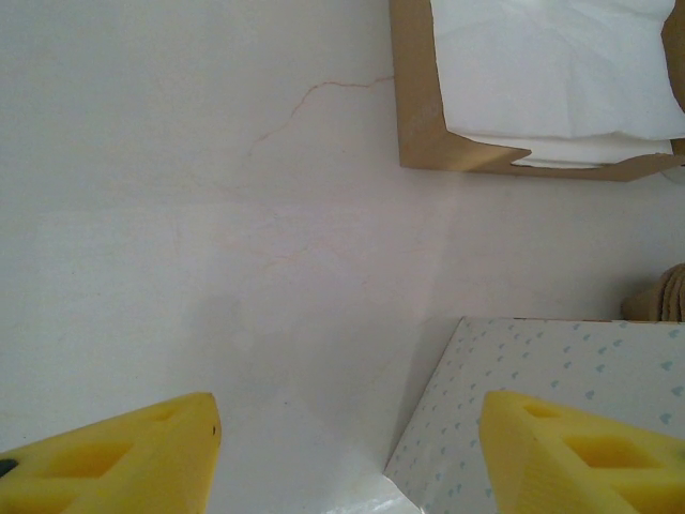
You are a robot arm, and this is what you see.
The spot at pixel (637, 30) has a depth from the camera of 302 millimeters.
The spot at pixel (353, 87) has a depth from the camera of 278 millimeters.
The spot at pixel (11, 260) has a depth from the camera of 209 millimeters.
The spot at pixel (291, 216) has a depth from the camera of 254 millimeters.
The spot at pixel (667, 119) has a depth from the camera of 294 millimeters.
